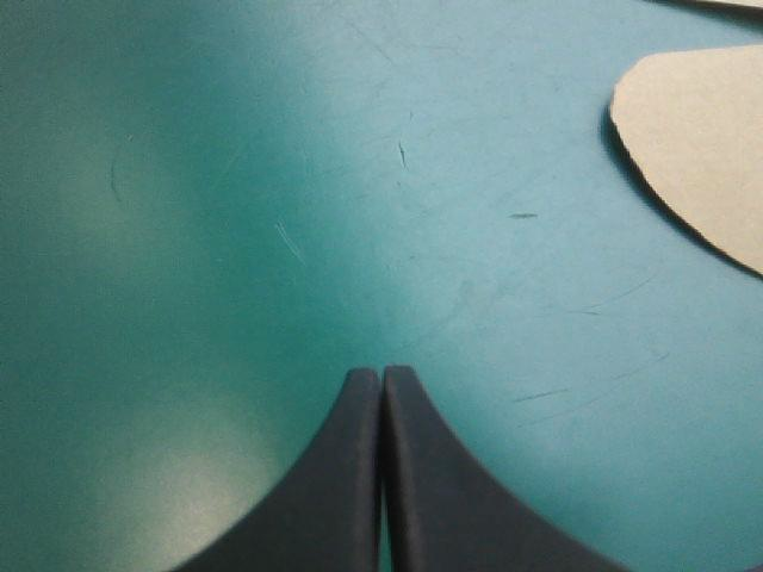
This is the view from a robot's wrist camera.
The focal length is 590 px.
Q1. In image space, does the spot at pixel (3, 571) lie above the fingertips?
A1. no

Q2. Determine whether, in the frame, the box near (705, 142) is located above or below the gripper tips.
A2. above

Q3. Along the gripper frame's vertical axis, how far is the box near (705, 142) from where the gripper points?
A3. up: 1.5 inches

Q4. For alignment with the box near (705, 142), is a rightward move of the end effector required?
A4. yes

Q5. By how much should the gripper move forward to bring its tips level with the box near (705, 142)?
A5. approximately 3.9 inches

